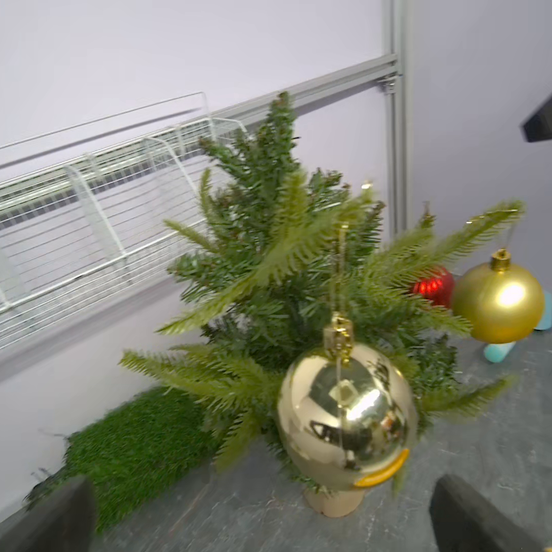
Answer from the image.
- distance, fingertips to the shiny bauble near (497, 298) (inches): 9
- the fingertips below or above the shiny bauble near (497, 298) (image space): below
